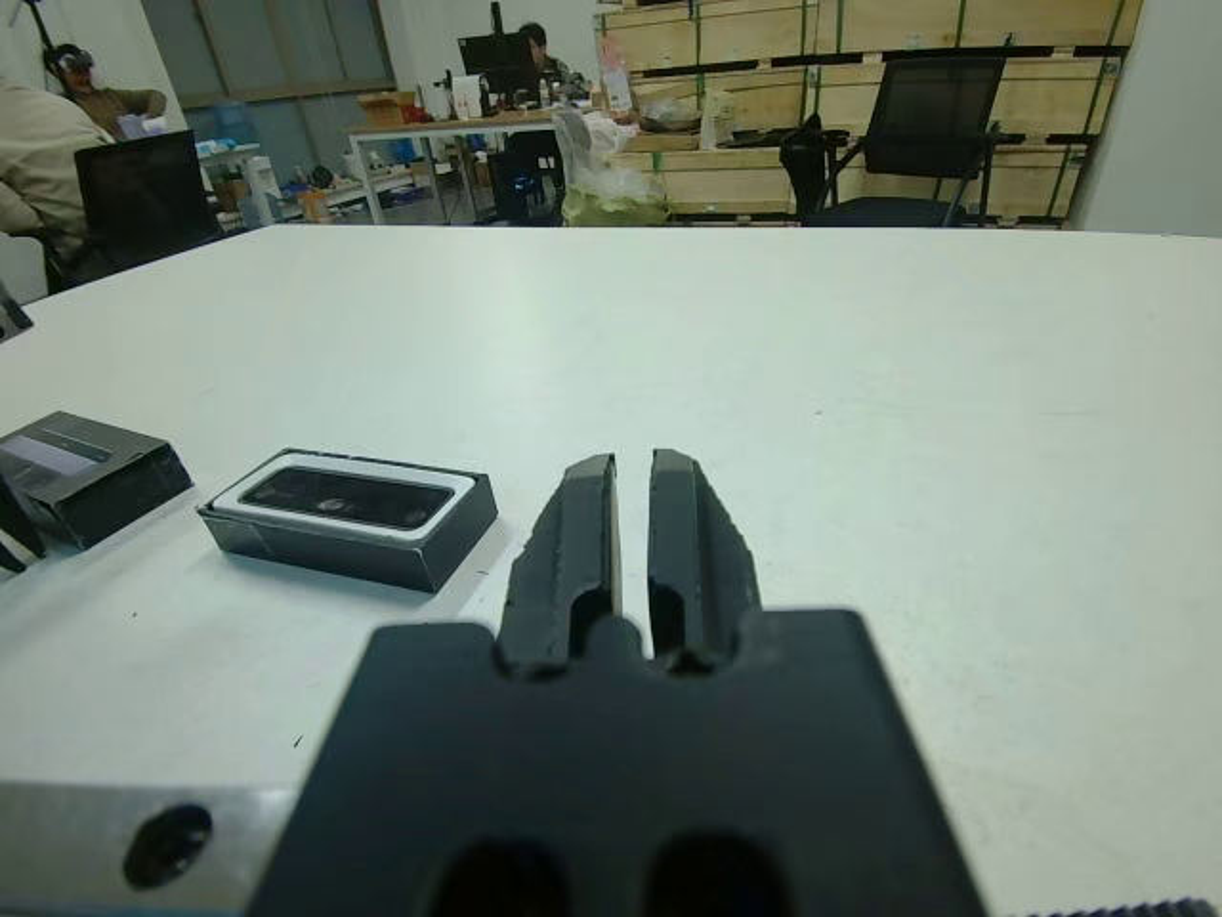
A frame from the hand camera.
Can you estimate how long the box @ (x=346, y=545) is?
My estimate is 10.9 centimetres.
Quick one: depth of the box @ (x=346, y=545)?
That's 20.7 centimetres.
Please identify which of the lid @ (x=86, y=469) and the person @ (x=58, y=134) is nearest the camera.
That's the lid.
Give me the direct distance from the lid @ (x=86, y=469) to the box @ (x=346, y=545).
They're about 14.9 centimetres apart.
